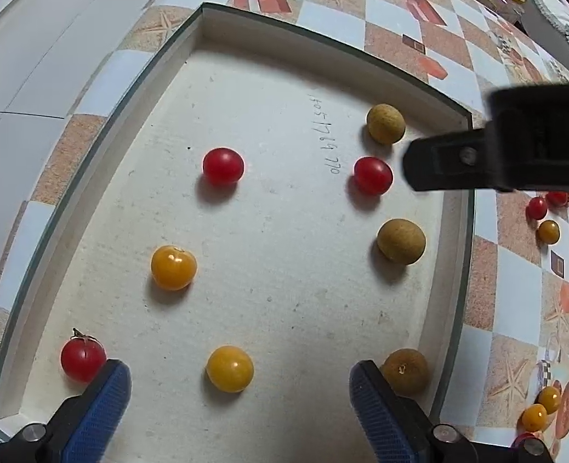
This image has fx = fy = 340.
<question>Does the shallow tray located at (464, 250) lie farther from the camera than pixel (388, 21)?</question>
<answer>No</answer>
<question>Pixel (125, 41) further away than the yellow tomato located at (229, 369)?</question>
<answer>Yes</answer>
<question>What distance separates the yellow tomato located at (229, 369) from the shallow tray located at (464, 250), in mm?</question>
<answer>I get 144 millimeters.</answer>
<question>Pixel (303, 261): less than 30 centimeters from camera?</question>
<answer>Yes</answer>
